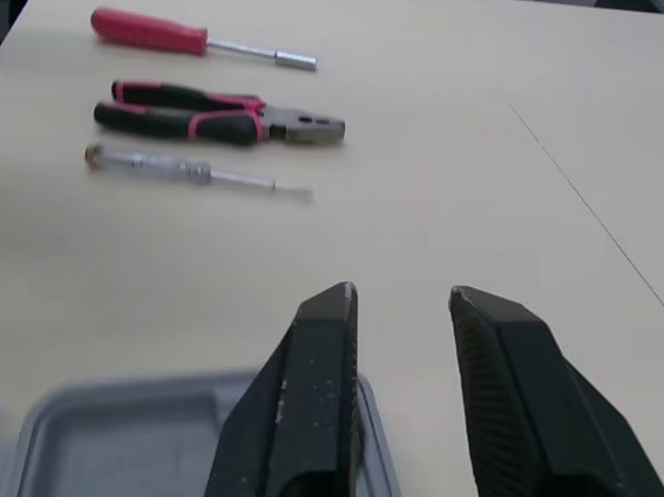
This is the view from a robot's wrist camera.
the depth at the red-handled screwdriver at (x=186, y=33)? ~0.422 meters
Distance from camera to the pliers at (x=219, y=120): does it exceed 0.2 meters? yes
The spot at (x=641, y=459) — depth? ~0.059 meters
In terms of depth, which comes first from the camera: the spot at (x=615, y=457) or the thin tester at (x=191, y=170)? the spot at (x=615, y=457)
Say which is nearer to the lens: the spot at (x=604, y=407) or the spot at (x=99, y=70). the spot at (x=604, y=407)
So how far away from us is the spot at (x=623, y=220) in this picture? ~0.335 meters
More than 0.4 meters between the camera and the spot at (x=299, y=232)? no
